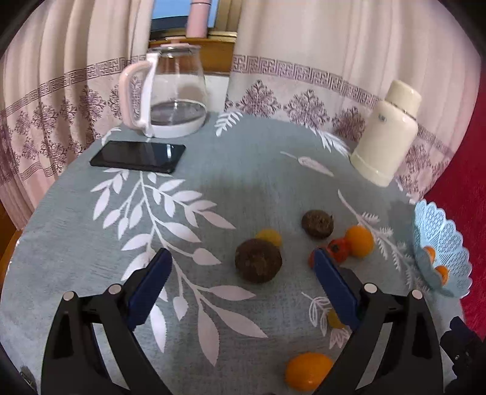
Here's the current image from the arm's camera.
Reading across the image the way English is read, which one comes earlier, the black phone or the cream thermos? the black phone
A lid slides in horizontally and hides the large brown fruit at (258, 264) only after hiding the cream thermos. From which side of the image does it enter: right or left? right
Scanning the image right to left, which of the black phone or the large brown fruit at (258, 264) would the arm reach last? the black phone
